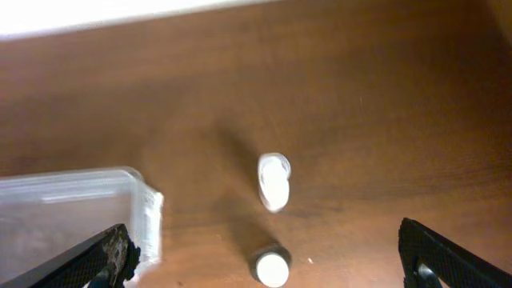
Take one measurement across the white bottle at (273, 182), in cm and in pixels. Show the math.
True span ≈ 3.3 cm
Endpoints: (258, 182), (289, 182)
Span in the image = 289 - 258 = 31 px
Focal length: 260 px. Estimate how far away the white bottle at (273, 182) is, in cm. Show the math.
Depth = focal length × true span / span in the image = 260 × 3.3 / 31 = 27.7 cm
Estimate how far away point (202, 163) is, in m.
0.40
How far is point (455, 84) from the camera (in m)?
0.44
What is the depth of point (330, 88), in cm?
43.9
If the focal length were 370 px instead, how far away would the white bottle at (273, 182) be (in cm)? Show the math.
Depth = focal length × true span / span in the image = 370 × 3.3 / 31 = 39.4 cm
